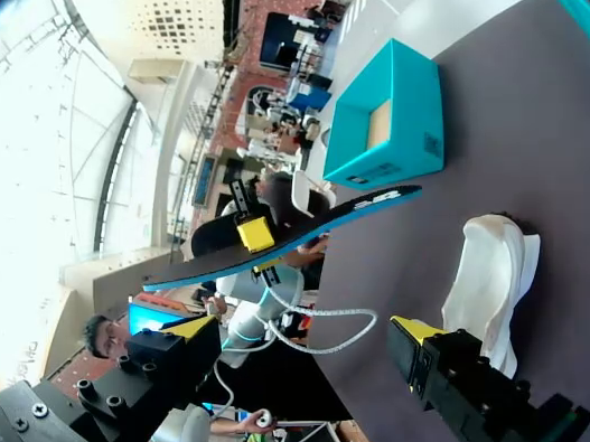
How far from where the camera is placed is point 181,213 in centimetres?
729.3

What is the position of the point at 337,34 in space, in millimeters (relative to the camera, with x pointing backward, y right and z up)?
(-4393, 977, 4646)

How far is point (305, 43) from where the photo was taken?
202.75 inches

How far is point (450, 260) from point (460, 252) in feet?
0.086

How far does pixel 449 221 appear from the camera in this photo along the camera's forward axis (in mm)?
362

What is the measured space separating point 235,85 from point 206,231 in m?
7.508

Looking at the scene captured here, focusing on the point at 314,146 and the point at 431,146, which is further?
the point at 314,146

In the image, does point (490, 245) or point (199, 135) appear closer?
point (490, 245)

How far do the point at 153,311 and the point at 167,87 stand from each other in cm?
747.5

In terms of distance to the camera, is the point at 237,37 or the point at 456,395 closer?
the point at 456,395

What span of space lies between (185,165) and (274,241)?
8137 mm

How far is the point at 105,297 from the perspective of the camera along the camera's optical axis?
4.430m

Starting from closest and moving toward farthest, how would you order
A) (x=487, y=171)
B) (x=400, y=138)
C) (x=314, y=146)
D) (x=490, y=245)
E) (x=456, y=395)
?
(x=456, y=395), (x=490, y=245), (x=487, y=171), (x=400, y=138), (x=314, y=146)

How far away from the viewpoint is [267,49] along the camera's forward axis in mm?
5429

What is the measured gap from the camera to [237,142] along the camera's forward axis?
7041 millimetres

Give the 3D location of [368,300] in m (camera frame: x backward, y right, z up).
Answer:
(-0.574, 0.194, -0.208)

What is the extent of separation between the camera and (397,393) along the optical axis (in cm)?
35.4

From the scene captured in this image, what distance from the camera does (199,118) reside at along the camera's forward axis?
6807 mm

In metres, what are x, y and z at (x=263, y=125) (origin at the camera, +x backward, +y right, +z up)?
(-5.993, -0.859, 2.583)

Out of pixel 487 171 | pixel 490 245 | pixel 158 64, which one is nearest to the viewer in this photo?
pixel 490 245

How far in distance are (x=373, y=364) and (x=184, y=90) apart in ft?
26.872

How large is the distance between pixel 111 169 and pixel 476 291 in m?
8.498

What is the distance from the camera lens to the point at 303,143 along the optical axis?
15.723ft
